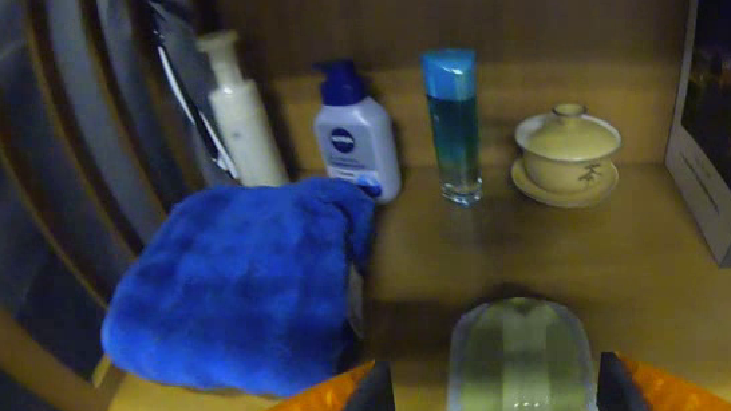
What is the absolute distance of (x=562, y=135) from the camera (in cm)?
30.6

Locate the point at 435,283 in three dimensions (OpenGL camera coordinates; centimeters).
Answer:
(4.7, -6.2, -29.9)

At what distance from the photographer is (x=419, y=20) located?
345 millimetres

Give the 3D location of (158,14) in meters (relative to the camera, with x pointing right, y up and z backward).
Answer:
(-0.190, 0.176, -0.308)

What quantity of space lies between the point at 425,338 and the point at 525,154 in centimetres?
18.4

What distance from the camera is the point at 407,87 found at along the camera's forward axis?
1.283 ft

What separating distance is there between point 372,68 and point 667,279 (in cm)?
32.0

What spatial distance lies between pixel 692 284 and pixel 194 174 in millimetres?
417

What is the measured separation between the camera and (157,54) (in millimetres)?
317

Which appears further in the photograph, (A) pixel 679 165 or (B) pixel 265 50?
(B) pixel 265 50

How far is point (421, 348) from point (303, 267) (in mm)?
90

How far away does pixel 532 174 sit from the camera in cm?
33.7

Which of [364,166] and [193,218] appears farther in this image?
[364,166]

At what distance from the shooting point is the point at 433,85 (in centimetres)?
30.5

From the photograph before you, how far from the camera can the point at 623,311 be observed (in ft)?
0.773

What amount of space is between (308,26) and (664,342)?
15.91 inches

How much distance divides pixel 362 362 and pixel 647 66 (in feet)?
1.173

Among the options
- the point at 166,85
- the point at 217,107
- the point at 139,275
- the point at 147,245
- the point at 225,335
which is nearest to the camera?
the point at 225,335

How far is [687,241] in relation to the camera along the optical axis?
26.8 centimetres

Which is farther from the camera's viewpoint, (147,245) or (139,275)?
(147,245)

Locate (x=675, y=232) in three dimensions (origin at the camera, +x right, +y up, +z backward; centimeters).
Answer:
(23.9, -2.6, -28.1)

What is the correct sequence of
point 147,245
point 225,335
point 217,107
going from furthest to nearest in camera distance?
point 217,107 > point 147,245 > point 225,335

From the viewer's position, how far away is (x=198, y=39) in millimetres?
337
